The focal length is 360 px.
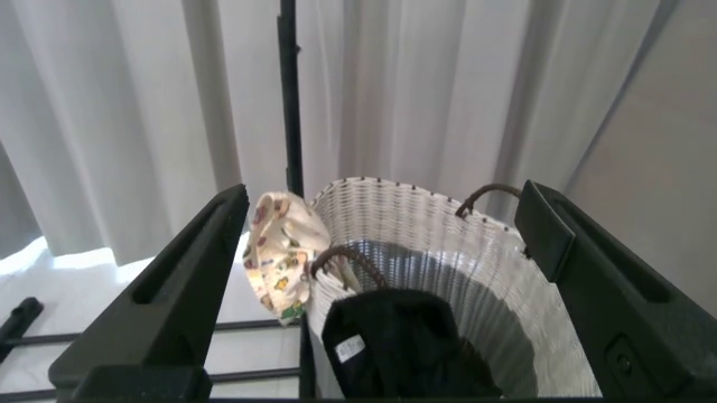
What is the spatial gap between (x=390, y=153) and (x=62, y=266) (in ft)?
3.32

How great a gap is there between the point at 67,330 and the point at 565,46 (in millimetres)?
1502

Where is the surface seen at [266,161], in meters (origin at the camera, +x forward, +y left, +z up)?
(1.010, 0.247, 0.110)

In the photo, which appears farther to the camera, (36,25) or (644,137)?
(644,137)

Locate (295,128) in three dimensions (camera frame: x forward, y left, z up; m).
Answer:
(0.578, 0.095, 0.117)

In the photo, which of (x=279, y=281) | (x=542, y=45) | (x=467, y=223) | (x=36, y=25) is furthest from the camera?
(x=542, y=45)

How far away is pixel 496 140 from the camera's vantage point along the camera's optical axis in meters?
1.09

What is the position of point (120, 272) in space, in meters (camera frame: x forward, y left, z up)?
(1.046, 0.682, -0.208)

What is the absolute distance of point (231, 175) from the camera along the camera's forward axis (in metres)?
1.04

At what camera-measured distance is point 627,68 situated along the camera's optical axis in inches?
41.73

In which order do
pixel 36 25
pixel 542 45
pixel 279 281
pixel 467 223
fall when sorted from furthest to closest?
pixel 542 45, pixel 36 25, pixel 467 223, pixel 279 281

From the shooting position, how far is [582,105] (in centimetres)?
110.5

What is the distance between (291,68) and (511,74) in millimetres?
728

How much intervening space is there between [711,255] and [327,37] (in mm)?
1040

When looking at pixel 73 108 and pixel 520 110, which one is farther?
pixel 520 110

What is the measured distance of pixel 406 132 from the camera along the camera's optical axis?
1.03 metres

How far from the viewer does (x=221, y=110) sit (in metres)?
0.95

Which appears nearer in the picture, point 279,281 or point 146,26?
point 279,281

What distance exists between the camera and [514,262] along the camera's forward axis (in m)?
0.59

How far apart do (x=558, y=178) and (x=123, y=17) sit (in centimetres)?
136.1

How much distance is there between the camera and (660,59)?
1.00 metres

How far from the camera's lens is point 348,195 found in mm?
736

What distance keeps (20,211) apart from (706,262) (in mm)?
1840
